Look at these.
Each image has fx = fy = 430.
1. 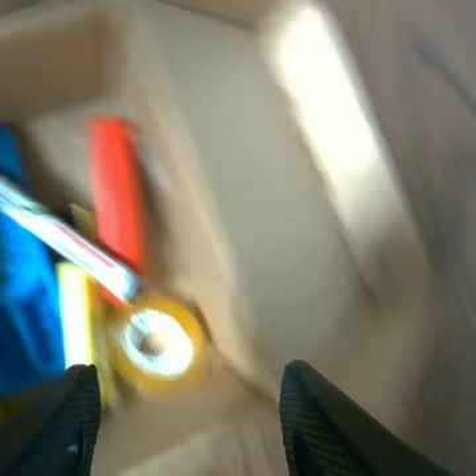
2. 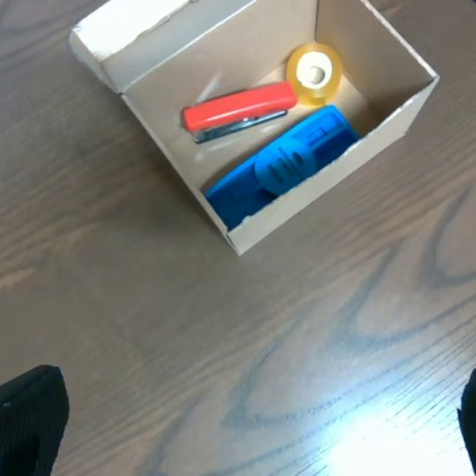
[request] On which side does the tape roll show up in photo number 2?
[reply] Right
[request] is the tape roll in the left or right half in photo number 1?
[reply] Left
